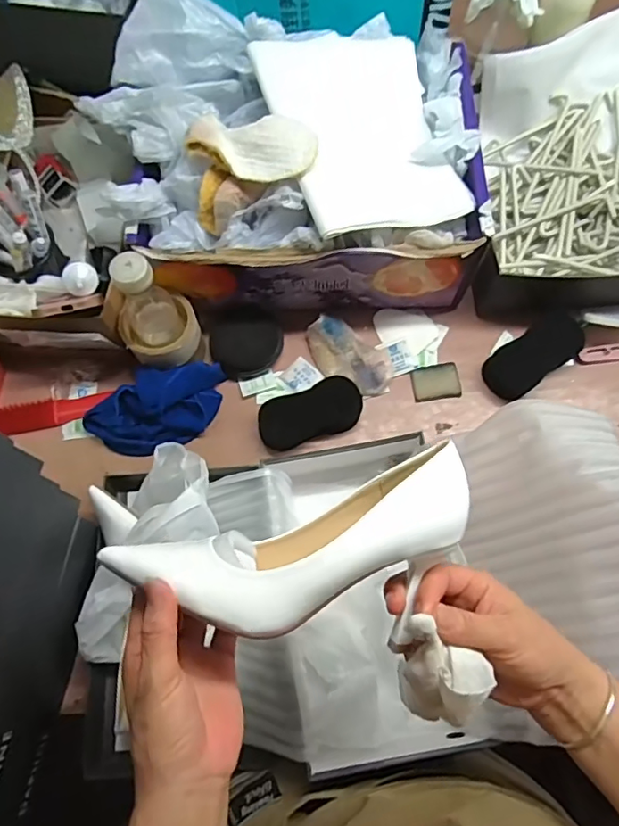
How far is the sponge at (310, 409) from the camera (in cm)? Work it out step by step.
Opposite edges: (258, 431), (362, 396)
Actual span ≈ 13.6 cm
Span in pixels = sqrt((362 - 258)^2 + (431 - 396)^2) = 110 px
Focal length ≈ 540 px
Distance = focal length * actual span / span in pixels = 540 * 13.6 / 110 = 66.8 cm
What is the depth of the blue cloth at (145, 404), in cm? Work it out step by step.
Opposite edges: (111, 450), (217, 364)
Actual span ≈ 16.8 cm
Span in pixels = sqrt((217 - 111)^2 + (450 - 364)^2) = 136 px
Distance = focal length * actual span / span in pixels = 540 * 16.8 / 136 = 66.7 cm
